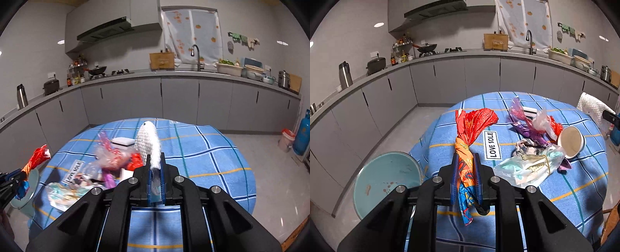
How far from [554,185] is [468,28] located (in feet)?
6.852

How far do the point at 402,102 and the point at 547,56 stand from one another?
7.539ft

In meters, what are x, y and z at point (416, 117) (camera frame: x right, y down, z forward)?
(-0.685, -0.134, 1.597)

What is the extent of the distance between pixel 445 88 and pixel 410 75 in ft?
1.934

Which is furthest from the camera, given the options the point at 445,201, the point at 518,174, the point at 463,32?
the point at 463,32

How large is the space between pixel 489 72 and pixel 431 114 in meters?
0.962

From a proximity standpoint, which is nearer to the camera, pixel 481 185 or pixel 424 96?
pixel 481 185

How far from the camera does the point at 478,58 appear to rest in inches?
48.12

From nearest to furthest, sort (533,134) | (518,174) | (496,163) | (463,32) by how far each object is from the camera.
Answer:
(518,174)
(496,163)
(533,134)
(463,32)

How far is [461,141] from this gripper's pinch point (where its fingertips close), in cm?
2.4

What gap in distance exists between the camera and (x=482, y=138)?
29.2cm

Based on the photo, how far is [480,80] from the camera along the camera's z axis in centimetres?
138.3

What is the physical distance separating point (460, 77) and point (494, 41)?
2.593 feet

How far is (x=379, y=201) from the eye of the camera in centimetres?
25.1

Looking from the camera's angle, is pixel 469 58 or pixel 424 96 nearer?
pixel 469 58

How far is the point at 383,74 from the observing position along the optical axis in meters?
1.025

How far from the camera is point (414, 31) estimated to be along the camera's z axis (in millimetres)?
1534

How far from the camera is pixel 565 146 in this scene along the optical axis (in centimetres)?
18.6

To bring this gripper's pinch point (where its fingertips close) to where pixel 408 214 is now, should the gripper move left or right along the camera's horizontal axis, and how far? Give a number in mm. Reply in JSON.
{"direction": "left", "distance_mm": 37}

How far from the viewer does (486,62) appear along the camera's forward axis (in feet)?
4.040

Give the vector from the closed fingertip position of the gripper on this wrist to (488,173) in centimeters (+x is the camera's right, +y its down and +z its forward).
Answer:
(1.9, 0.2, -4.2)

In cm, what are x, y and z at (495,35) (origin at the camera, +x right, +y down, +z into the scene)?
(42.8, -133.5, 130.6)

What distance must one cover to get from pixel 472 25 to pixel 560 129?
6.432ft

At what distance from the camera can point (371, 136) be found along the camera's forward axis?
100.6 cm

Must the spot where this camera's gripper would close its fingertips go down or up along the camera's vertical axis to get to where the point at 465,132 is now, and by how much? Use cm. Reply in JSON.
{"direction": "up", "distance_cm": 2.8}

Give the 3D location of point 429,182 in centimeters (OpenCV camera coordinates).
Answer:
(-2.5, 3.8, 7.4)

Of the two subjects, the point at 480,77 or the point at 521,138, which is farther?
the point at 480,77
